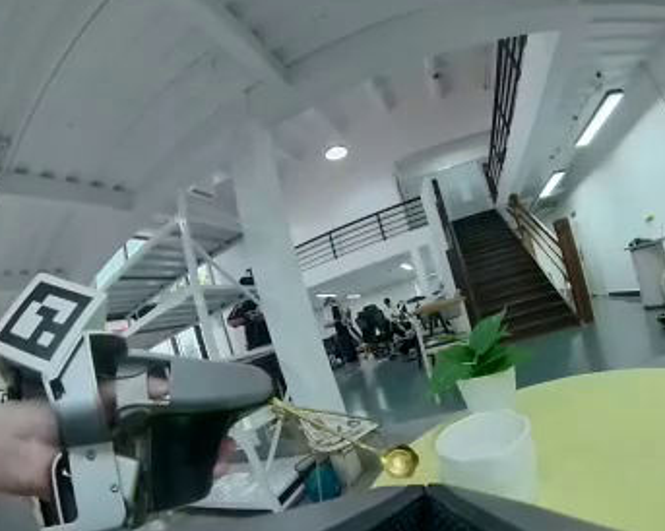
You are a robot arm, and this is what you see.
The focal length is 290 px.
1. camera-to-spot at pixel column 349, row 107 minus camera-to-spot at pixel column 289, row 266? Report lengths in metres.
5.05
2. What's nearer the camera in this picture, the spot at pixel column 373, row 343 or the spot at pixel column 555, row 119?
spot at pixel column 555, row 119
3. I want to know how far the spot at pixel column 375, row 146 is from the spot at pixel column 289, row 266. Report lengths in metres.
6.62
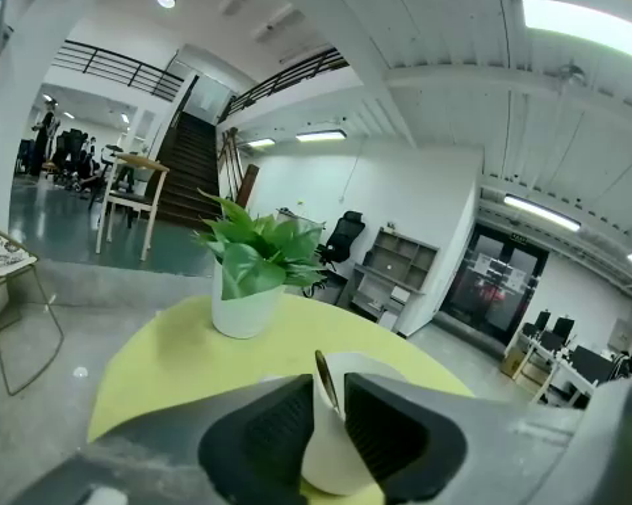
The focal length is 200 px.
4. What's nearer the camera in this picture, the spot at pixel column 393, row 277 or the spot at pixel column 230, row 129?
spot at pixel column 393, row 277
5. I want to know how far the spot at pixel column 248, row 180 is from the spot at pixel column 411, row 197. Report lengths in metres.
2.47
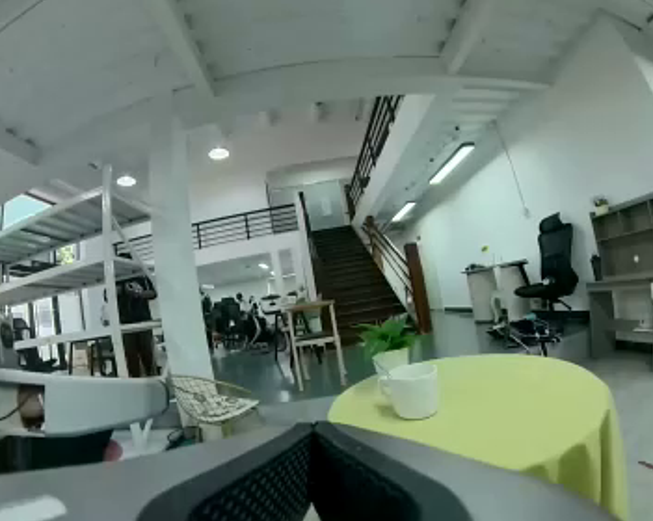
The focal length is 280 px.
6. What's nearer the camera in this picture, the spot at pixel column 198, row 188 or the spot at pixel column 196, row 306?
spot at pixel column 196, row 306
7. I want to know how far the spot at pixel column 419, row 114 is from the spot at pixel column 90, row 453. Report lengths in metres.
3.27
